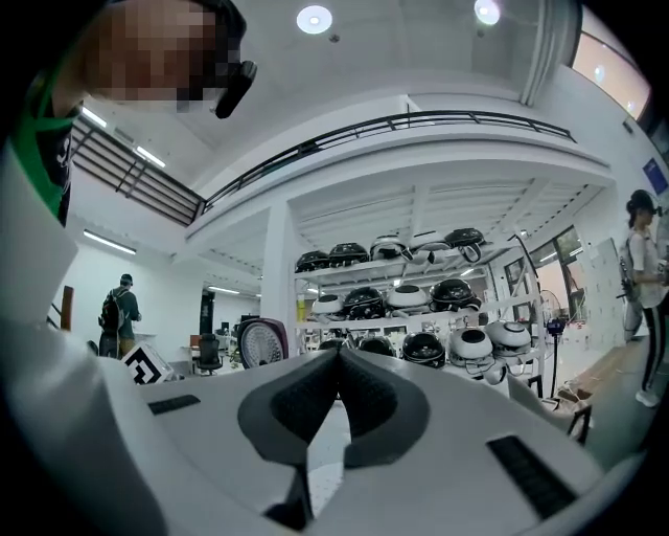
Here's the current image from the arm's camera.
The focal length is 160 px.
How much farther into the scene does point (198, 209) lie than point (230, 205), in centimeters?
About 84 centimeters.
Estimate depth: point (338, 197). [centimeters]
About 155 centimeters.
In this image, which is closer: point (432, 311) or point (363, 215)?
Point (432, 311).
From this vantage point, how far off is point (459, 271), in centimeters?
About 146 centimeters.
